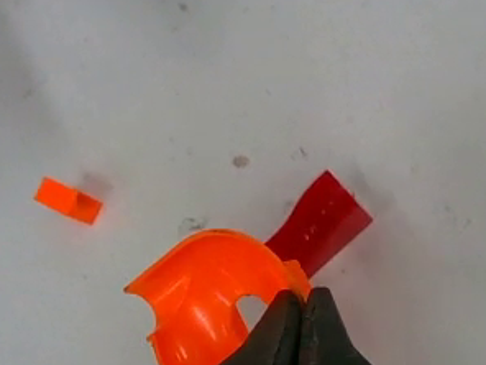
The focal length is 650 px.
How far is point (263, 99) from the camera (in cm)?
22.8
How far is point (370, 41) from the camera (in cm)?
22.2
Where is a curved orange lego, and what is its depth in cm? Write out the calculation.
Pixel: (192, 288)
Edges: (151, 341), (269, 250)
Size in the image = √((269 − 151)² + (341 − 250)²) = 149 px
Physical size ≈ 3.8 cm
Distance from the camera = focal length × physical size ÷ size in the image = 650 × 3.8 ÷ 149 = 16.6 cm
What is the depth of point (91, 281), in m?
0.230
